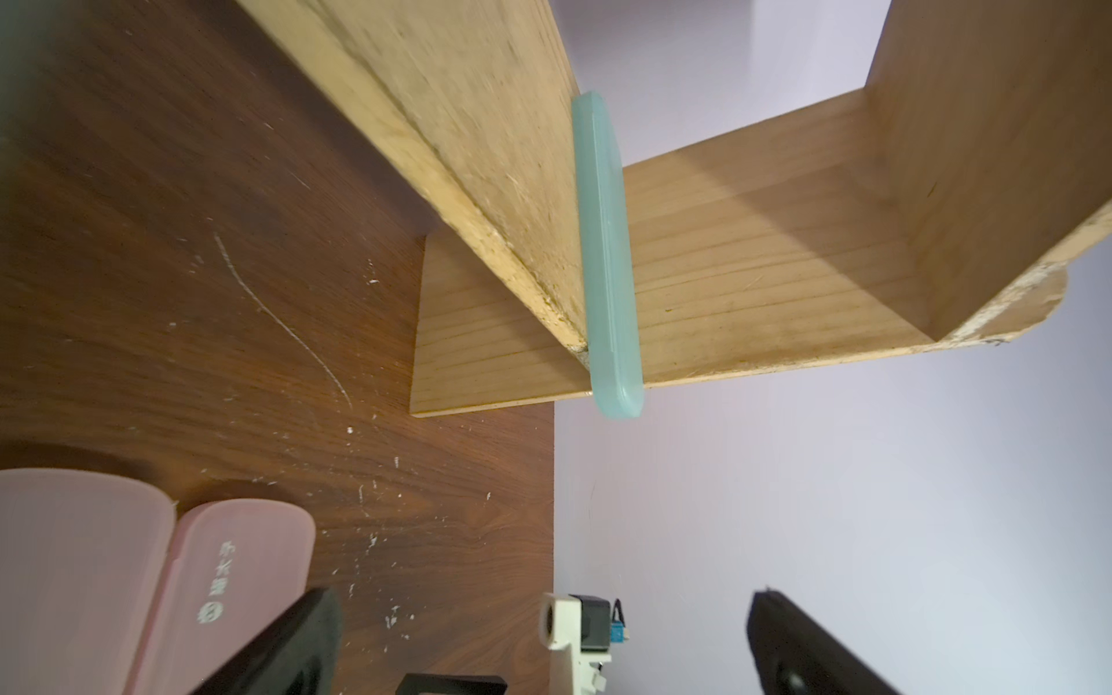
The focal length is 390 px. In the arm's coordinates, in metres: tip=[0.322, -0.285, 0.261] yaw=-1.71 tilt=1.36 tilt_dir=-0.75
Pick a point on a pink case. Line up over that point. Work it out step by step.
Pink case: pixel (241, 546)
Spot straight below the gripper: (41, 595)
Gap right in the image ~ 0.066 m
Gap up in the image ~ 0.022 m
Image right, in the arm's axes = (cos(yaw), sin(yaw)) = (cos(-1.71), sin(-1.71)) = (-0.139, -0.990)
Image up, in the arm's axes = (-sin(yaw), cos(yaw)) = (0.990, -0.139)
Move = gap right * image right + gap up * image up = 0.066 * (-0.139, -0.990) + 0.022 * (0.990, -0.139) = (0.013, -0.068) m
New position = tip + move = (0.322, -0.285) + (0.013, -0.068) = (0.335, -0.353) m
Length of the move = sqrt(0.013**2 + (-0.068)**2) = 0.069 m
Already lined up (within 0.02 m)? 0.069 >= 0.02, so no
